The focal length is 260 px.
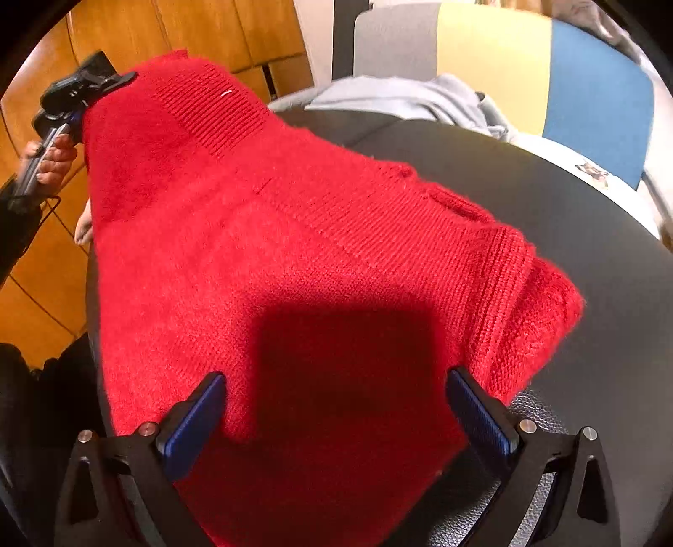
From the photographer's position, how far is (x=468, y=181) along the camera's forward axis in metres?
0.226

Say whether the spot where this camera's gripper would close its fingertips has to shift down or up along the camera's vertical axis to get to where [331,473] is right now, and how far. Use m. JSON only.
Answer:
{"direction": "down", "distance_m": 0.048}

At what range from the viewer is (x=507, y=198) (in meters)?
0.203

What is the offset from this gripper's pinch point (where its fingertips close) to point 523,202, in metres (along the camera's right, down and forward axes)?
(0.188, -0.129, 0.069)

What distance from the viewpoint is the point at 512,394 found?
0.332 ft

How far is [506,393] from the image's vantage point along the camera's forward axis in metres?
0.101

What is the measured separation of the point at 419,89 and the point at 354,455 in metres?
0.827

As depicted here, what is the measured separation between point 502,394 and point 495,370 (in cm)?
1.3

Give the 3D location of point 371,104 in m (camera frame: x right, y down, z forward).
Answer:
(0.101, -0.533, 0.577)

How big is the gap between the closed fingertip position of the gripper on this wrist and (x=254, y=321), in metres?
0.050

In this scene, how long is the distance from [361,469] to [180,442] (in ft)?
0.270

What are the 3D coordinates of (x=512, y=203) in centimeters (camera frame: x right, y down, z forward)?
(17.3, -8.9, 19.9)

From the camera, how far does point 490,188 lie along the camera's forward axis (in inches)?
8.47

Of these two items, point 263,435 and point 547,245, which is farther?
point 547,245

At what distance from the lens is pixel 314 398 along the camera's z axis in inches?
4.85

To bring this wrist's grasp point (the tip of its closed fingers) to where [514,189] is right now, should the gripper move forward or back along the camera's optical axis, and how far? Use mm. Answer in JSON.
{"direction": "forward", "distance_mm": 81}

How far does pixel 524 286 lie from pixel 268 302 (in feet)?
0.465

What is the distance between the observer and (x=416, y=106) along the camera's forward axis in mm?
530

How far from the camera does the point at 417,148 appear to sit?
10.92 inches

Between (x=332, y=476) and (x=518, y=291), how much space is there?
0.134 meters

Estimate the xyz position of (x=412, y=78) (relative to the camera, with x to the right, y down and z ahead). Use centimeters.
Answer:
(27.4, -76.9, 65.1)

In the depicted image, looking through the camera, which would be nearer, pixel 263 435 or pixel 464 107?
pixel 263 435

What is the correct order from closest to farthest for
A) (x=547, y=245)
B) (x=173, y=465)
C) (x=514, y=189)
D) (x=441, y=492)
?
(x=173, y=465) → (x=441, y=492) → (x=547, y=245) → (x=514, y=189)

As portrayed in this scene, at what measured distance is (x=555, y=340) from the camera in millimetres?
99

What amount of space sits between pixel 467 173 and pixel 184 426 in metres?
0.311

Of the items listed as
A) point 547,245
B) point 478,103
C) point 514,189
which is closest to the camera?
point 547,245

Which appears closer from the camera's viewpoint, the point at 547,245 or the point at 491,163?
the point at 547,245
